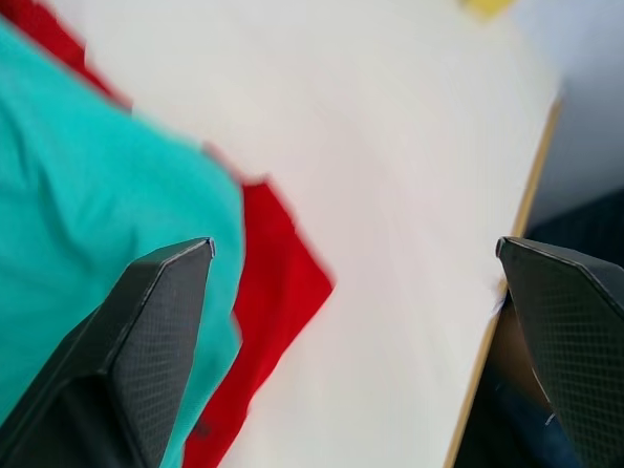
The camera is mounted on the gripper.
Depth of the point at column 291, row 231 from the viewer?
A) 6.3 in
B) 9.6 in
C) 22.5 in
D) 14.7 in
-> B
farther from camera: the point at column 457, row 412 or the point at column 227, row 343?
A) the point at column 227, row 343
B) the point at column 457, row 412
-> B
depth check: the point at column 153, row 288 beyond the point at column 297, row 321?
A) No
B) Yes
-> A
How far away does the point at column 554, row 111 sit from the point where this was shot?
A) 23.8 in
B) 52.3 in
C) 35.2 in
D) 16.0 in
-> A
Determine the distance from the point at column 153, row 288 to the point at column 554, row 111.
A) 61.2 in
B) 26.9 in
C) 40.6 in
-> B
